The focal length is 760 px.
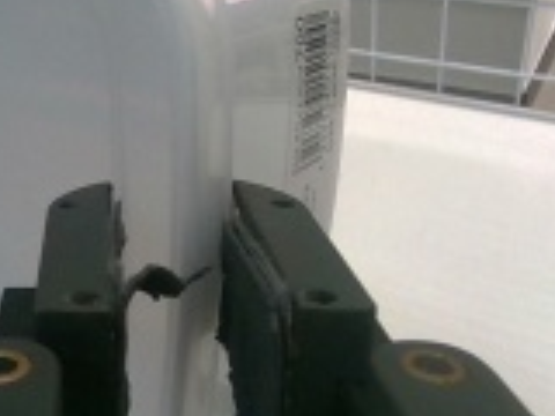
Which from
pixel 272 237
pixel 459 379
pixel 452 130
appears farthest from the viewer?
pixel 452 130

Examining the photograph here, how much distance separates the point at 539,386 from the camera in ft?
0.604

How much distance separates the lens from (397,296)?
0.679ft

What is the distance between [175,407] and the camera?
0.120 meters

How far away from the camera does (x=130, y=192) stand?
11.3 centimetres

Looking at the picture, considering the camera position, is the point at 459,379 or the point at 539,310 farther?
the point at 539,310

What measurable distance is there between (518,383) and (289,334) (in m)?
0.120

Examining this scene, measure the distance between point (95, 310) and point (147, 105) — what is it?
3.9 cm

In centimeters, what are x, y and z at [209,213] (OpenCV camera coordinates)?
(-1.0, 0.1, 10.8)

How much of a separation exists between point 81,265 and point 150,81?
0.031m

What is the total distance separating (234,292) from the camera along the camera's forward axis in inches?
3.78

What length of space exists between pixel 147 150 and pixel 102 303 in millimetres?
37

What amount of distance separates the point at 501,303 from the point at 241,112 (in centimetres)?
11.1

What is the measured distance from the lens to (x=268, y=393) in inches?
3.29

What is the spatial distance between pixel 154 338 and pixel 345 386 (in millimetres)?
43

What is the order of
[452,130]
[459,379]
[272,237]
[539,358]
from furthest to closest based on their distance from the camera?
[452,130], [539,358], [272,237], [459,379]

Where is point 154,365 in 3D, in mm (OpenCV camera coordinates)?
(-19, 25, 116)

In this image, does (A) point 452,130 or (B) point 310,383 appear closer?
(B) point 310,383

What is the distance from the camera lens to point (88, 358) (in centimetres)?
7.4

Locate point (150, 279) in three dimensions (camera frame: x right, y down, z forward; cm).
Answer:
(-1.7, 1.0, 10.3)

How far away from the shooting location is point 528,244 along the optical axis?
0.730 ft

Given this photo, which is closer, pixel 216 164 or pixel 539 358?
pixel 216 164

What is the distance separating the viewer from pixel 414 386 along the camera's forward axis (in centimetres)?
7.1
